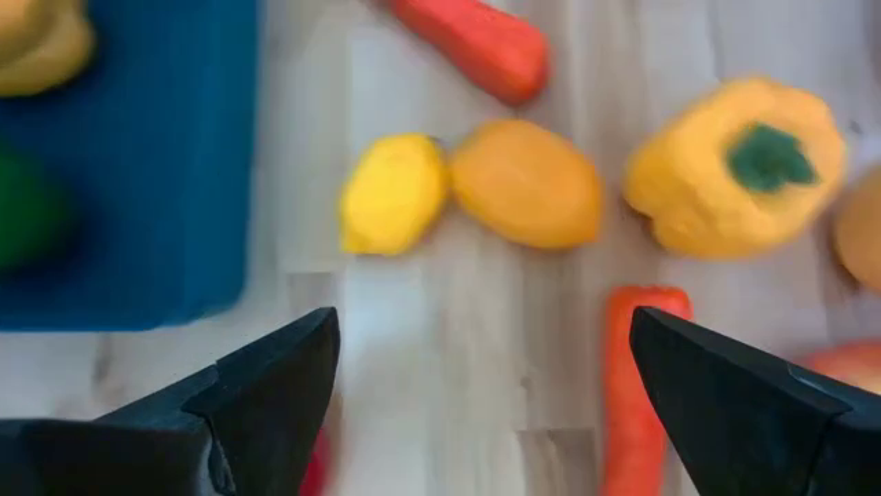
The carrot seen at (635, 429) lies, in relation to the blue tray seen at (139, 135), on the right side of it in the image.
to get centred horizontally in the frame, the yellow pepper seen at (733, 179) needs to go left.
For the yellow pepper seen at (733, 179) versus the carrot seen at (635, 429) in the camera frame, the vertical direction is up.
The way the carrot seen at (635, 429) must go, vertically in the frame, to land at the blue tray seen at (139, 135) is up.
